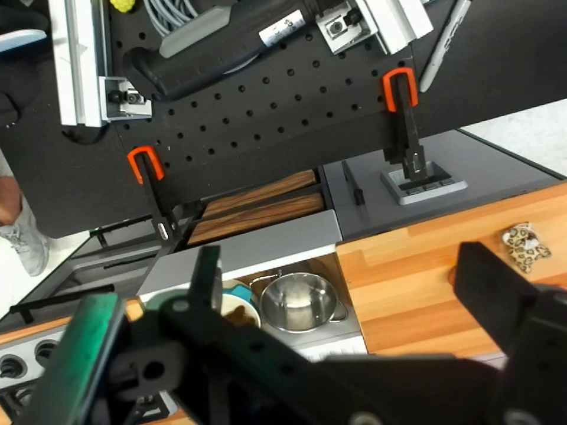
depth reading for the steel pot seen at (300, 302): 30 in
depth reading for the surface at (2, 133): 20 in
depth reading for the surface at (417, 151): 19 in
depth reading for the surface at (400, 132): 18 in
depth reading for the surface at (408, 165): 19 in
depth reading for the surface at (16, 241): 50 in
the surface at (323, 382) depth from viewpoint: 3 in
